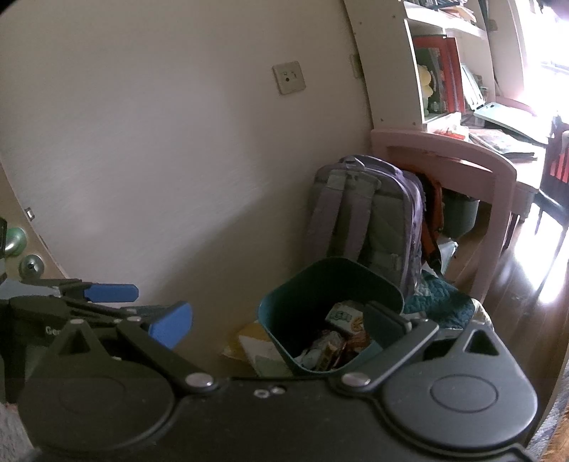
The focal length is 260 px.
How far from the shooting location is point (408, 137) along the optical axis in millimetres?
661

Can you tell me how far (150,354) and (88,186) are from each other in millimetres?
550

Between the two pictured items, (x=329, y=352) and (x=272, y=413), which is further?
(x=329, y=352)

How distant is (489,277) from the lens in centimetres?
62.5

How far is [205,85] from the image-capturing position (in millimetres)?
495

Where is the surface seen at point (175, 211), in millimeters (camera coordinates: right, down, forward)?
(-235, -76, 580)

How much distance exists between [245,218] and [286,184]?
5.61 inches

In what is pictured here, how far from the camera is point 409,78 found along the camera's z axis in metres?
0.56

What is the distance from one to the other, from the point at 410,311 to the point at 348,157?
0.46 meters

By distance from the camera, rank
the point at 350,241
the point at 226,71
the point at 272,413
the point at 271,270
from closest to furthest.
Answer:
the point at 272,413
the point at 226,71
the point at 350,241
the point at 271,270

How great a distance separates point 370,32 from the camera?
21.68 inches

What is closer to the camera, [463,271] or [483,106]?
[483,106]

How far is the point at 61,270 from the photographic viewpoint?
18.16 inches

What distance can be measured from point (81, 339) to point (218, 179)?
1.880ft

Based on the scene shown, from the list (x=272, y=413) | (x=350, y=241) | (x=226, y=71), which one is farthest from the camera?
(x=350, y=241)

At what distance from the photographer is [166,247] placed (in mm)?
600

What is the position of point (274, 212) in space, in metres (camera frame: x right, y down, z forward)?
(-0.011, -0.088, 0.719)

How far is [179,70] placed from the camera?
451mm

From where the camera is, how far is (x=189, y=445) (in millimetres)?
37

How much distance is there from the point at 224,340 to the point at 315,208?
50.1 centimetres

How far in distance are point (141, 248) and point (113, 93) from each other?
14.03 inches

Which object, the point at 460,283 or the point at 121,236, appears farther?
the point at 460,283

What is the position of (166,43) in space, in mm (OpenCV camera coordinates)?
(-236, -426, 408)
